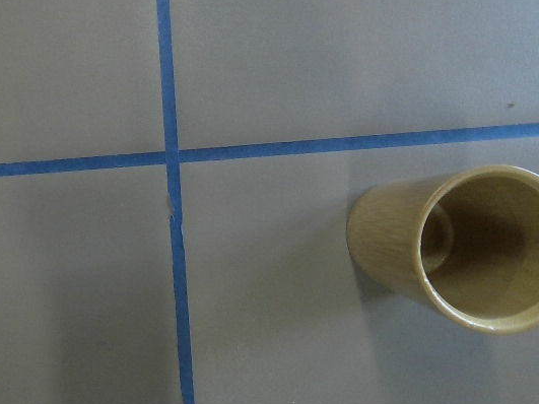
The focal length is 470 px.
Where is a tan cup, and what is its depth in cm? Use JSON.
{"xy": [448, 240], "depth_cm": 34.4}
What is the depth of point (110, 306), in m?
0.36
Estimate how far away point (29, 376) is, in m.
0.36
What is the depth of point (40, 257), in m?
0.36
